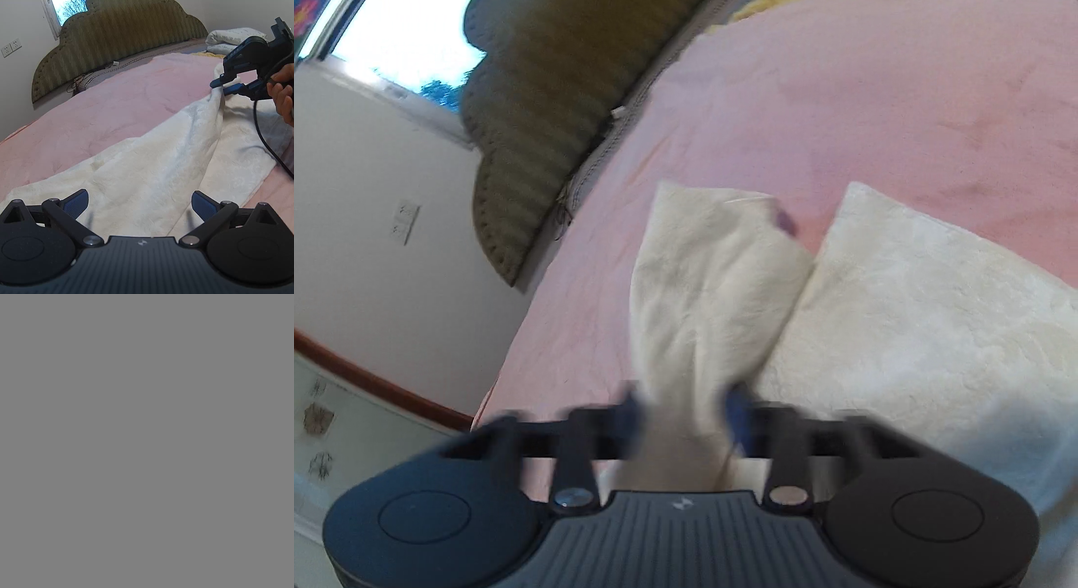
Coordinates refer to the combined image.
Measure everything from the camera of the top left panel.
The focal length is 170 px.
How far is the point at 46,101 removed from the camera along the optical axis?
1.203 meters

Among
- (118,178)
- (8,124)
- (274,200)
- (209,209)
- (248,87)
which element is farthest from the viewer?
(8,124)

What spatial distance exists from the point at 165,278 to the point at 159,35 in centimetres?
193.2

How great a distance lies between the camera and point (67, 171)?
0.821 feet

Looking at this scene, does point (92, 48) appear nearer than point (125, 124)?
No

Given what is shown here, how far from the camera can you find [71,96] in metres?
1.291

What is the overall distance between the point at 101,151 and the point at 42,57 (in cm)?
128.8

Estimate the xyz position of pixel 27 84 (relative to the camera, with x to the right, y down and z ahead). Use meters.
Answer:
(-0.953, -0.515, 1.057)

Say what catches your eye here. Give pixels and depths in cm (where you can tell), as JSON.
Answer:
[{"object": "padded headboard", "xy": [109, 45], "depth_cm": 129.1}, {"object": "dangling cable", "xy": [266, 144]}, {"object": "pants", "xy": [143, 171], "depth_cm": 21.2}]

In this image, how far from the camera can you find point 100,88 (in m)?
0.623

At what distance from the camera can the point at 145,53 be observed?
1498 millimetres

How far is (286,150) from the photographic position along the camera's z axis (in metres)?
0.186

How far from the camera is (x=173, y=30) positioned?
5.228 ft

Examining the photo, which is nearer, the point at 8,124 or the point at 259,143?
the point at 259,143

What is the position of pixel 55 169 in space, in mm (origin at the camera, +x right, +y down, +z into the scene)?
(-173, 41, 287)

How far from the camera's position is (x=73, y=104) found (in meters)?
0.558

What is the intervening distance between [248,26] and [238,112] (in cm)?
212.7

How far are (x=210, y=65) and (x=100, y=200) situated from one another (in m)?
0.584
